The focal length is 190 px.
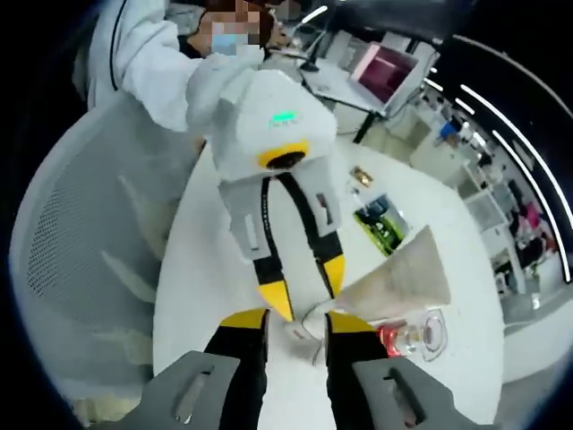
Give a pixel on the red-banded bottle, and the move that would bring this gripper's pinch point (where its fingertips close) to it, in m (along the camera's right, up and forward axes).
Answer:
(412, 336), offset (0.072, -0.027, -0.025)

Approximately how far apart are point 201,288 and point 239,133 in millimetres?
209

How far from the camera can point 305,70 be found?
0.583m

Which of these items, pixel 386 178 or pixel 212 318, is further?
pixel 386 178

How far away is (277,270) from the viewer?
14.6 cm

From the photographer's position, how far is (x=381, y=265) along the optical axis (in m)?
0.152

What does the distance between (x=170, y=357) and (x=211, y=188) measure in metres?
0.269

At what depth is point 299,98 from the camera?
0.075 m

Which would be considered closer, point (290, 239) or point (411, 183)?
point (290, 239)

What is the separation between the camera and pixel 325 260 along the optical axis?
15.8 cm

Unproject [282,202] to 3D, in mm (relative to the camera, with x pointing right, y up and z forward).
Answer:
(-28, 37, 329)

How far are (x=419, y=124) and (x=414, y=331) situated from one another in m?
3.630

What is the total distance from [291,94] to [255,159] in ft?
0.120

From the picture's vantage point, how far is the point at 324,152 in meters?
0.116

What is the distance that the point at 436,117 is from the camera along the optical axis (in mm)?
2013

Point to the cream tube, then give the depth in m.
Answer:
(394, 278), 0.133 m

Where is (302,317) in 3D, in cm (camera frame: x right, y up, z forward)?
(0.5, -12.5, 23.2)

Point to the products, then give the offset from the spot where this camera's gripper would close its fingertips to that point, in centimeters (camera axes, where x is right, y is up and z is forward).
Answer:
(383, 224), offset (17.2, 5.3, 25.5)

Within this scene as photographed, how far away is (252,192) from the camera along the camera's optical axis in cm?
13.8

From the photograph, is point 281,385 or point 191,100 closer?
point 191,100

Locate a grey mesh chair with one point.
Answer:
(81, 233)
